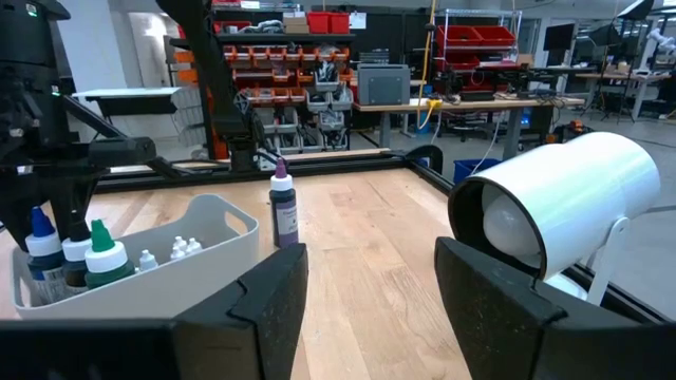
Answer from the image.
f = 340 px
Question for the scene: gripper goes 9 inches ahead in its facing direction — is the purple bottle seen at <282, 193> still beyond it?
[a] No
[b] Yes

b

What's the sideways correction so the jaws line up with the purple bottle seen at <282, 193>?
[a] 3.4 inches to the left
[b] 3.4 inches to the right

a

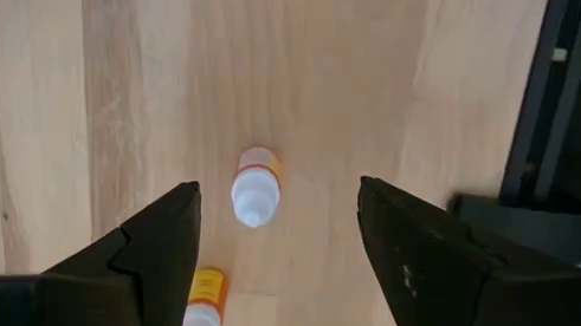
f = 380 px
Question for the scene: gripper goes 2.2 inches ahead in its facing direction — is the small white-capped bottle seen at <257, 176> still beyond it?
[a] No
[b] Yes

a

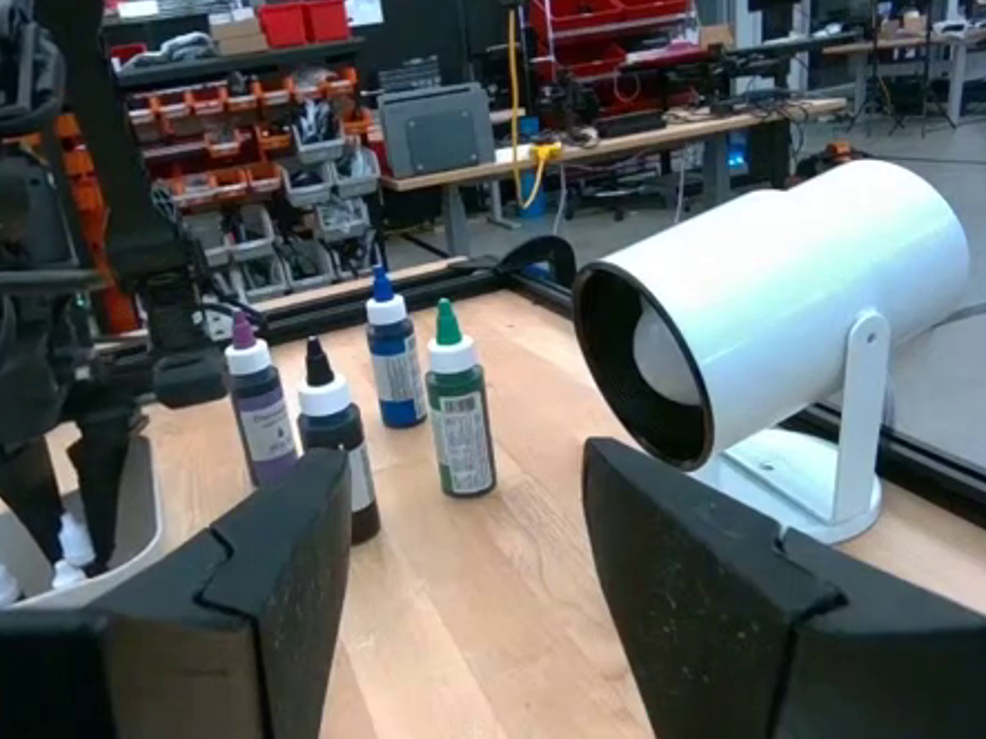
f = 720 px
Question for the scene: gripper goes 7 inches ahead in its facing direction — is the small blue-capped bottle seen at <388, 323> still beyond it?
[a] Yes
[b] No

a

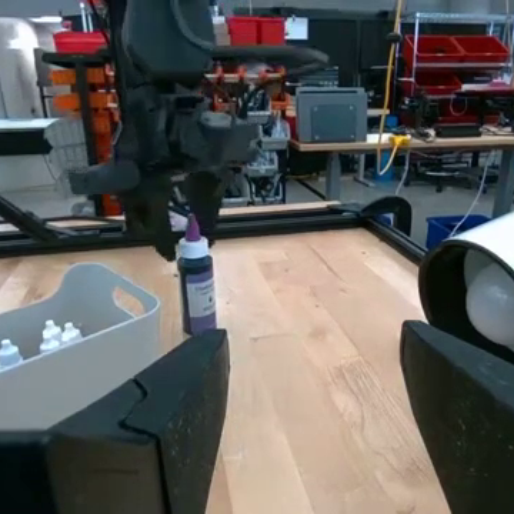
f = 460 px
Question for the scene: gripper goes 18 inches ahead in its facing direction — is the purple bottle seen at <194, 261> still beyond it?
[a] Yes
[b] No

b

